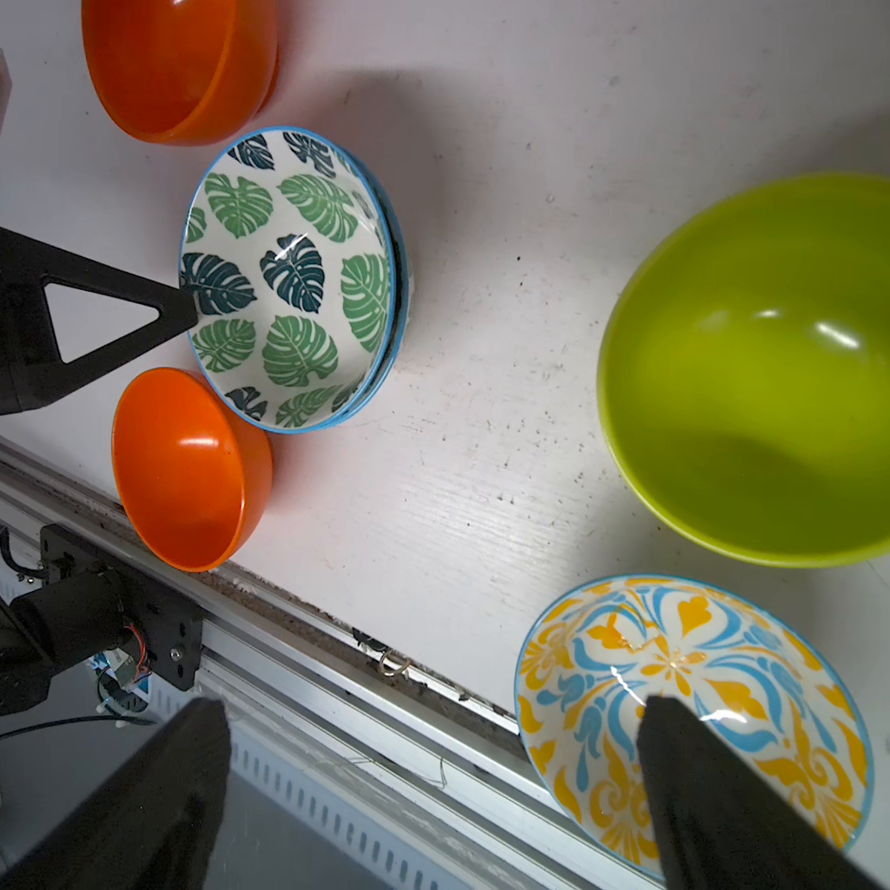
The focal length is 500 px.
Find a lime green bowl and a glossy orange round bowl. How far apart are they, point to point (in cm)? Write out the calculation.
Lime green bowl: at (824, 354), depth: about 18.3 cm
Glossy orange round bowl: at (181, 60), depth: about 27.5 cm
Offset across the image: about 32.7 cm
Depth offset = 27.5 - 18.3 = 9.2 cm
Total distance = sqrt(offset across the image^2 + depth offset^2) = sqrt(32.7^2 + 9.2^2) = 34.0 cm
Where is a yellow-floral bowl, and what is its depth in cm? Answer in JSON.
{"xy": [635, 638], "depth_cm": 23.4}
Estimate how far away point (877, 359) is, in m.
0.173
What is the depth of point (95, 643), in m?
0.375
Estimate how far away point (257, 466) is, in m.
0.275
